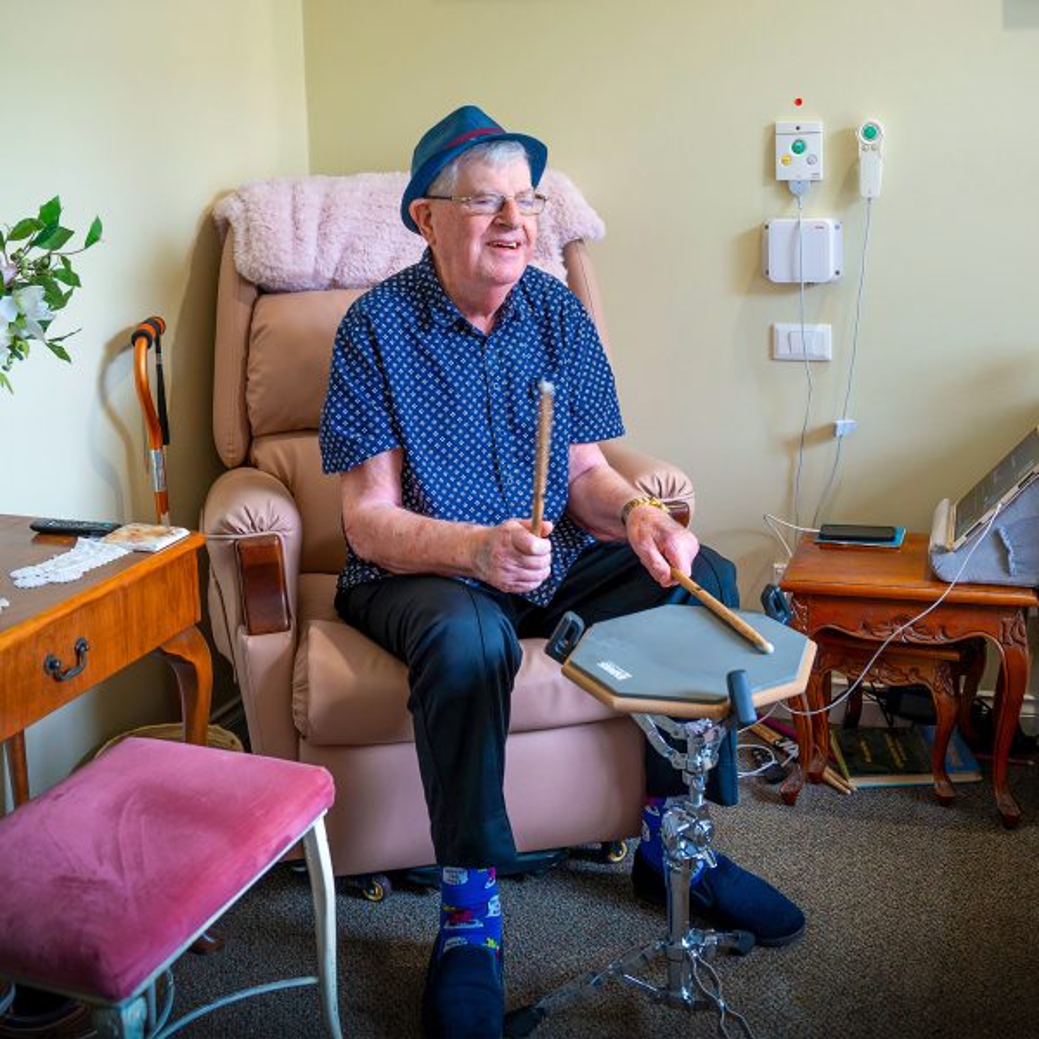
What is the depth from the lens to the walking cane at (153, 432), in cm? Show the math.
Edges: (151, 316), (156, 520)
True size across the view ≈ 34.1 cm
Apparent size = √((156 − 151)² + (520 − 316)²) = 204 px
Focal length ≈ 1280 px
Distance = focal length × true size ÷ apparent size = 1280 × 34.1 ÷ 204 = 214.0 cm
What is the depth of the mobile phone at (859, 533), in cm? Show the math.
Edges: (816, 533), (901, 536)
True size across the view ≈ 15.6 cm
Apparent size = √((901 − 816)² + (536 − 533)²) = 85 px
Distance = focal length × true size ÷ apparent size = 1280 × 15.6 ÷ 85 = 234.9 cm
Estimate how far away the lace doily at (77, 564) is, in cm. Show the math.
Edges: (19, 588), (114, 543)
True size across the view ≈ 12.9 cm
Apparent size = √((114 − 19)² + (588 − 543)²) = 105 px
Distance = focal length × true size ÷ apparent size = 1280 × 12.9 ÷ 105 = 157.3 cm
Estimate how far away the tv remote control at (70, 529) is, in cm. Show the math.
Edges: (29, 524), (115, 530)
True size across the view ≈ 11.4 cm
Apparent size = √((115 − 29)² + (530 − 524)²) = 86 px
Distance = focal length × true size ÷ apparent size = 1280 × 11.4 ÷ 86 = 169.7 cm
